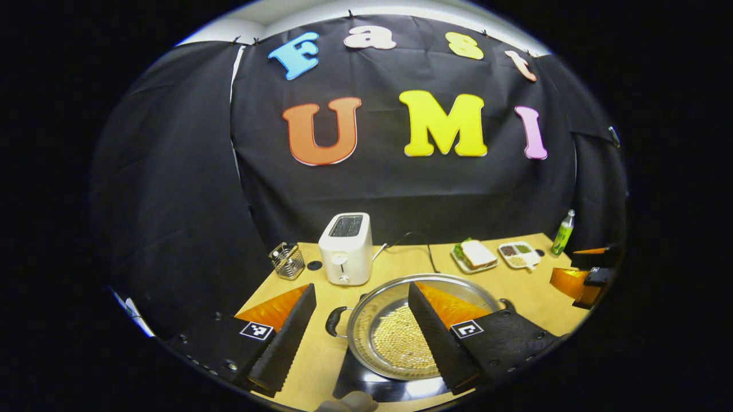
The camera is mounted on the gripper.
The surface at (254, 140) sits 0.63 meters from the camera.
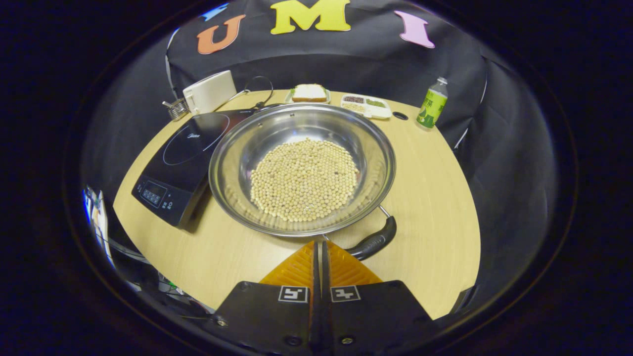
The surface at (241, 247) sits 0.20 meters from the camera.
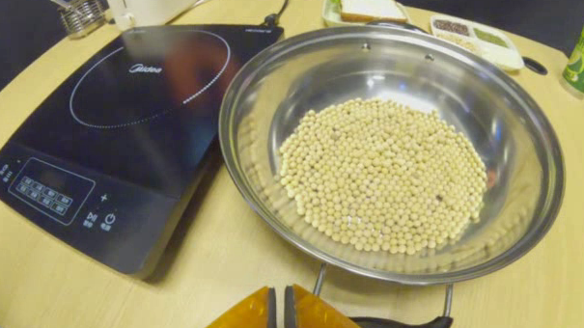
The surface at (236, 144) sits 0.22 meters from the camera.
